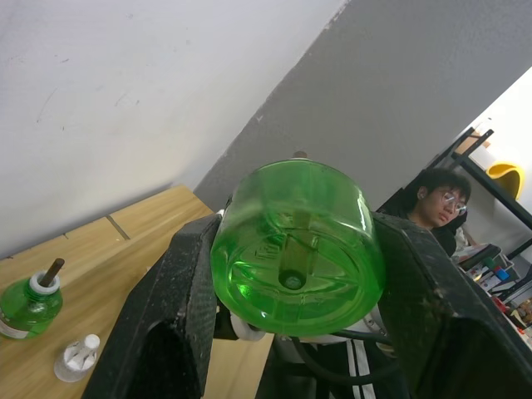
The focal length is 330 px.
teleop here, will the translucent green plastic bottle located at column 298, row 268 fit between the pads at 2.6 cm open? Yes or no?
No.
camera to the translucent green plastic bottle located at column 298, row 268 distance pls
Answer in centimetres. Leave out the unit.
8
